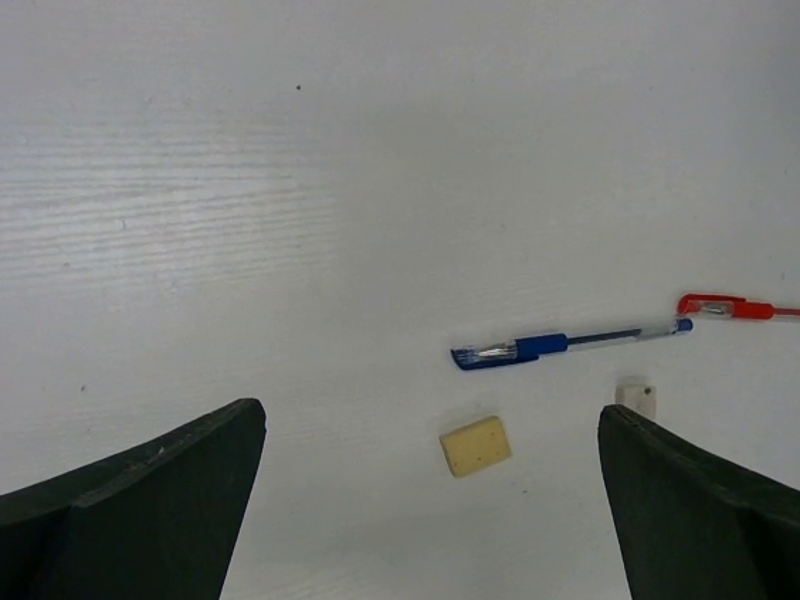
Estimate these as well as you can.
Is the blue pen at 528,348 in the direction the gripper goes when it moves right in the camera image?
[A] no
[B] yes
B

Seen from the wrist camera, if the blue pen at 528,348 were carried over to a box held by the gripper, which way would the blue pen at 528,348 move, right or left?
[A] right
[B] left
B

